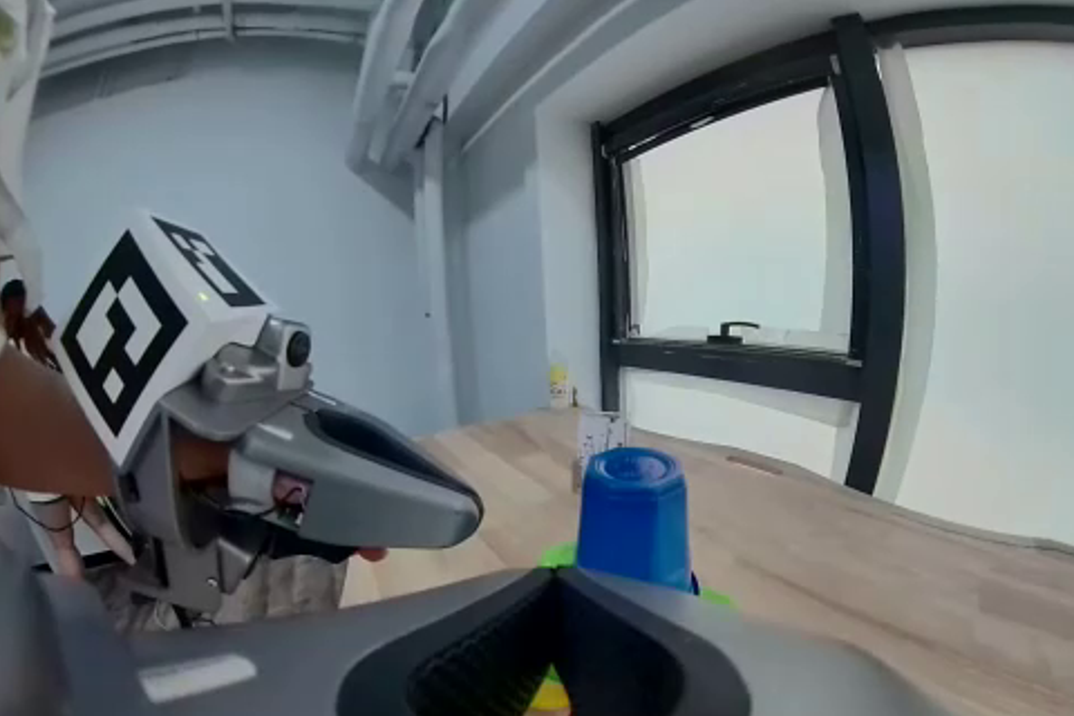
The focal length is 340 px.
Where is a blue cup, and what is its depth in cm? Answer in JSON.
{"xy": [634, 513], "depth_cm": 13.4}
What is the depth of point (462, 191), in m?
1.60
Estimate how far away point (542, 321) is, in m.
1.17
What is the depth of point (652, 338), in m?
1.22
